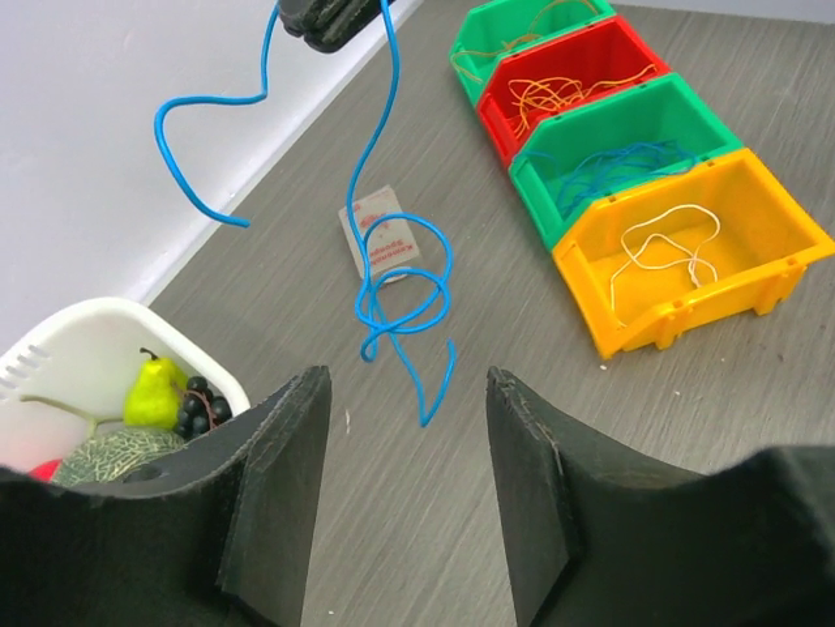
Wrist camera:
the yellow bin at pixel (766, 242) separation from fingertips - 42.1 centimeters.
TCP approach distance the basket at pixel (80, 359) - 18.6 centimeters.
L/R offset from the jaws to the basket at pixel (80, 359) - 30.3 centimeters left.
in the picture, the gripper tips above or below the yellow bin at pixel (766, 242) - Below.
